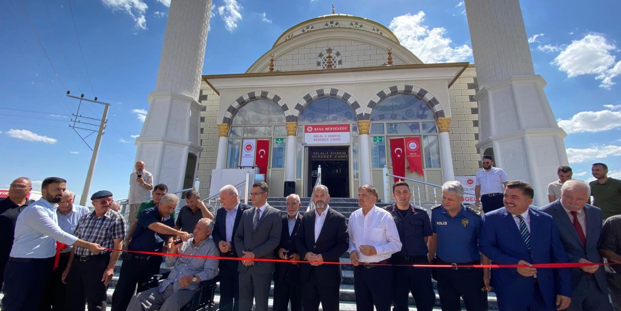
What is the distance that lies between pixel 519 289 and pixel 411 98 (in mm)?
8621

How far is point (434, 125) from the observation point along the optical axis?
954 cm

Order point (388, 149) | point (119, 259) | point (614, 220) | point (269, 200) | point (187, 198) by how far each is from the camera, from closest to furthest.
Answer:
point (614, 220)
point (187, 198)
point (119, 259)
point (269, 200)
point (388, 149)

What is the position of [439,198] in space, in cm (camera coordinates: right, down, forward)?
(443, 146, 873)

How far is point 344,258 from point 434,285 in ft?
5.02

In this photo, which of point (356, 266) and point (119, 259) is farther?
point (119, 259)

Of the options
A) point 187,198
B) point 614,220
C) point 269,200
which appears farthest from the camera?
point 269,200

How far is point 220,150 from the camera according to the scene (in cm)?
998

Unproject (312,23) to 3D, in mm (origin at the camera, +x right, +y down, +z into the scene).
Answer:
(97, -7545, 14492)

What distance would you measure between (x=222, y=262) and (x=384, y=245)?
1970 mm

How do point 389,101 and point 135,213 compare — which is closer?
point 135,213

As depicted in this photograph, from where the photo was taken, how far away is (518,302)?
2236mm

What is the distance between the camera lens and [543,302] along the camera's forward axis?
2258mm

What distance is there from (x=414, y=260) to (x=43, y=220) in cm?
392

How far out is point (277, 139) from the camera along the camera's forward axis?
10.1 metres

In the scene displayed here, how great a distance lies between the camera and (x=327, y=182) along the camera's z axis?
1010cm

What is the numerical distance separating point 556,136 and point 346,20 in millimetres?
11046

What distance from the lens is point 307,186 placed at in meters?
9.62

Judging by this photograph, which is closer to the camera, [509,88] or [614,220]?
[614,220]

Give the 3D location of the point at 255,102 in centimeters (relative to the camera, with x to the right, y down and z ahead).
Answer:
(-227, -219, 1058)

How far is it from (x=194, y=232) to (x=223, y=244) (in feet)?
1.45

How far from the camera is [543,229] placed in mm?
2291

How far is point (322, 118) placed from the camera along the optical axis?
396 inches
